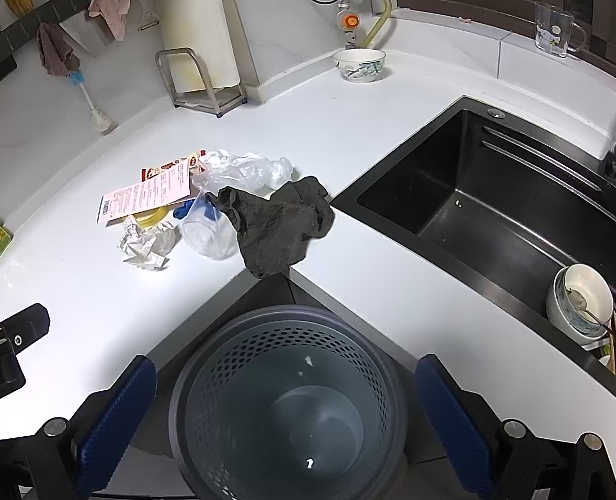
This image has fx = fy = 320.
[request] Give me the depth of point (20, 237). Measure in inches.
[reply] 20.2 inches
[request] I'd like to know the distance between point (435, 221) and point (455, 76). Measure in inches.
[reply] 13.3 inches
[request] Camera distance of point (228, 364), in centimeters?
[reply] 40.3 centimeters
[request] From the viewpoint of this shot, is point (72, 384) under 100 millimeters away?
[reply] no
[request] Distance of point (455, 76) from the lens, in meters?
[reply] 0.585 meters
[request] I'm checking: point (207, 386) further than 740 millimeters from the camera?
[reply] no
